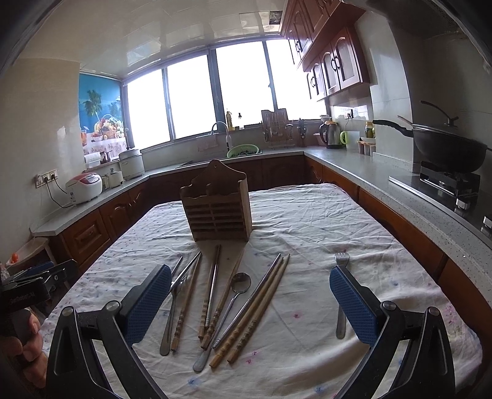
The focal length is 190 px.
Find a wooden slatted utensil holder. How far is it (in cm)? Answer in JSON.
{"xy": [216, 200], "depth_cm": 40.4}
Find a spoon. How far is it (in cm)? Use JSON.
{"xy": [241, 280], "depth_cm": 29.4}
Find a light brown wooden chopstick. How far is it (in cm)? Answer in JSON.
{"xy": [265, 302], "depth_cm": 25.7}
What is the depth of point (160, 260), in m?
0.40
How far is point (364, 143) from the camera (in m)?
1.02
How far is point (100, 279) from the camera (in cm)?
32.6
